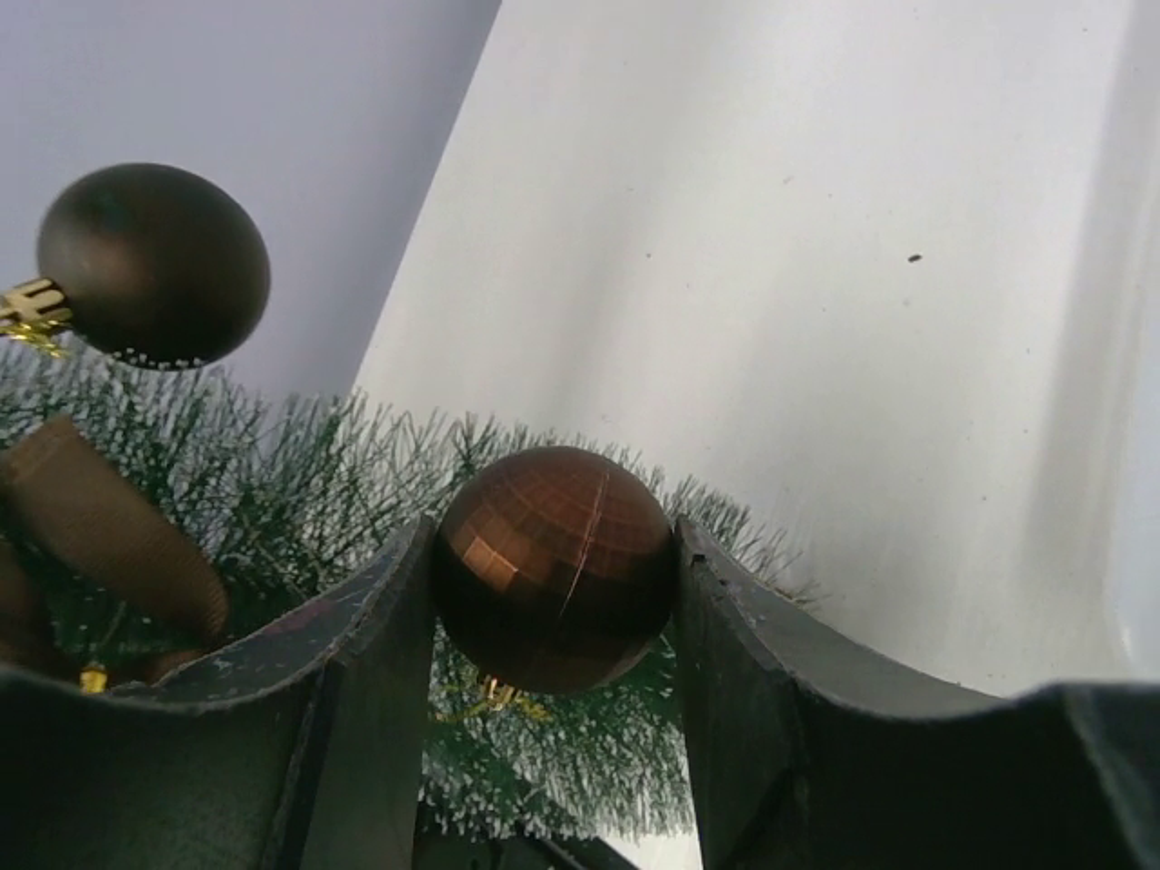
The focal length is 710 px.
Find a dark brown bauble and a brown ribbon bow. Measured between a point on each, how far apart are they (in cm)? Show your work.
Dark brown bauble: pixel (553, 560), depth ~ 12.1 cm
Brown ribbon bow: pixel (66, 497), depth ~ 12.4 cm
Difference in the image plane ~ 8.7 cm
Depth difference = 12.4 - 12.1 = 0.3 cm
Distance = sqrt(difference in the image plane**2 + depth difference**2) = sqrt(8.7**2 + 0.3**2) = 8.7 cm
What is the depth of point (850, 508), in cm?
34.2
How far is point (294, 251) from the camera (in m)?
0.658
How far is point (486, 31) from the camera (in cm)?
74.8
